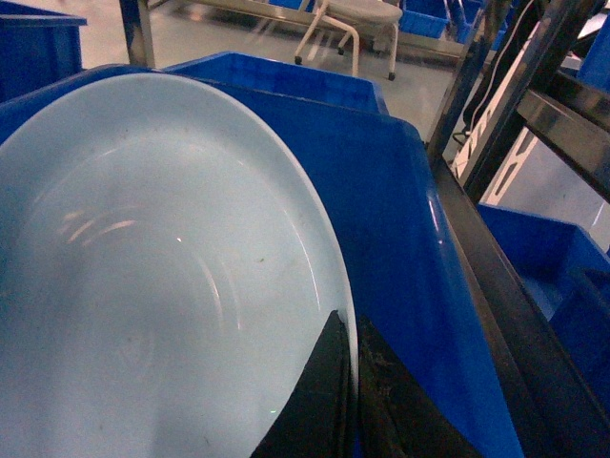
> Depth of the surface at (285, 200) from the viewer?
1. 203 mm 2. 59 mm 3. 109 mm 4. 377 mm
3. 109 mm
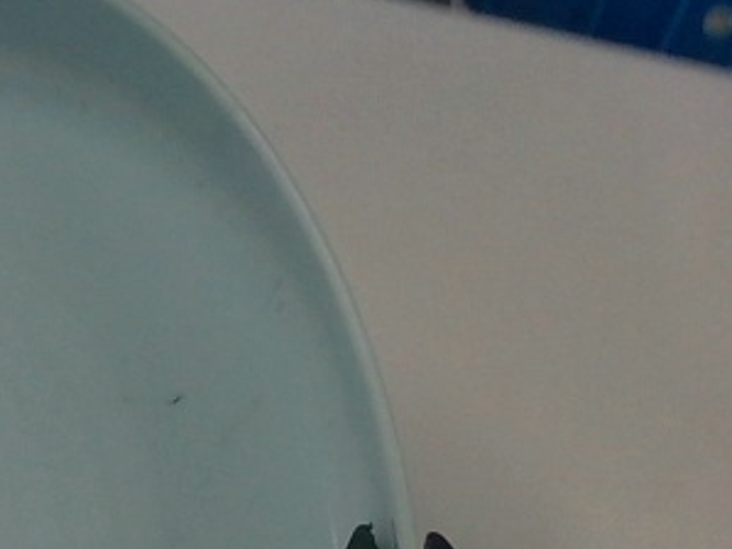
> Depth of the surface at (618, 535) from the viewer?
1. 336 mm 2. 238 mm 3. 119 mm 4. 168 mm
2. 238 mm
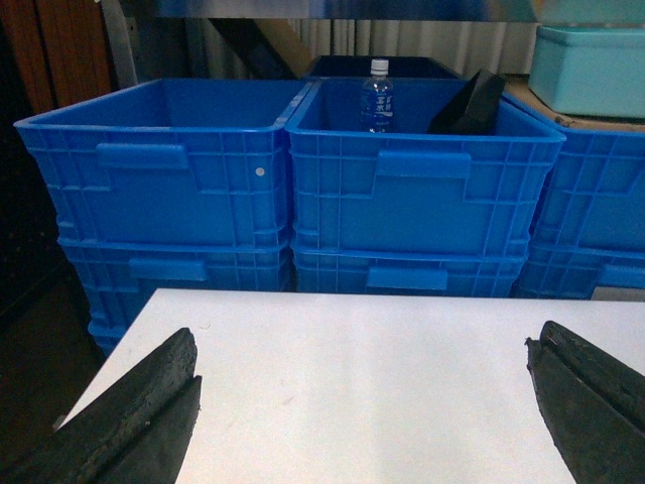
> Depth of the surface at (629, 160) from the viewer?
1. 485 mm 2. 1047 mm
1. 485 mm
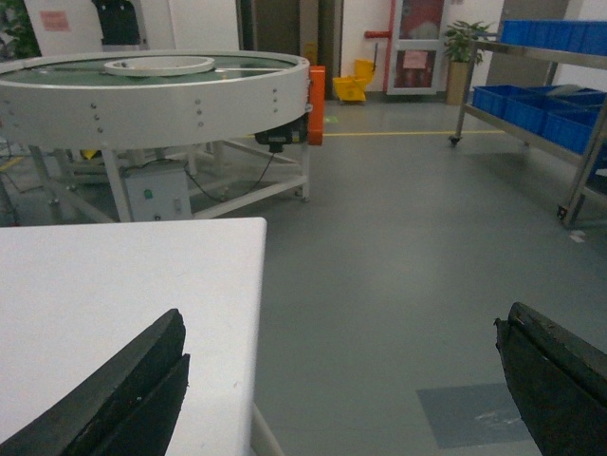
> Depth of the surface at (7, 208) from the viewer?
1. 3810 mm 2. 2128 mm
2. 2128 mm
